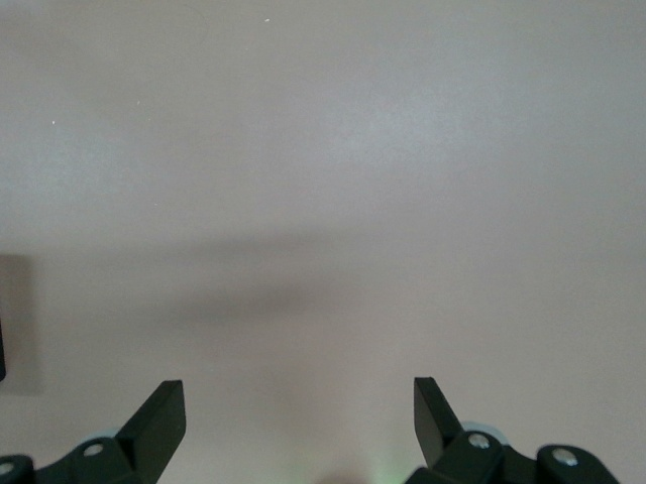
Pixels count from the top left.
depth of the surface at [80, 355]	0.668 meters
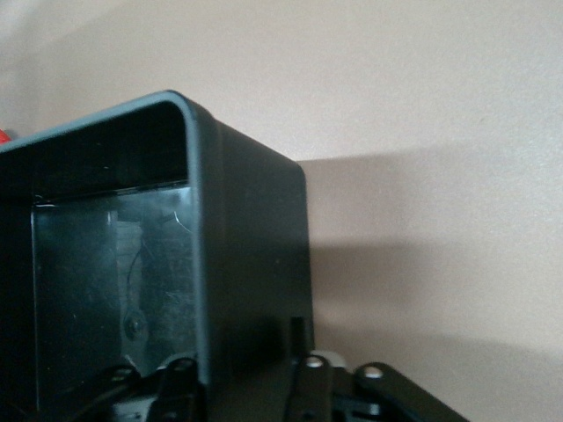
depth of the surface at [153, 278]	0.255 meters
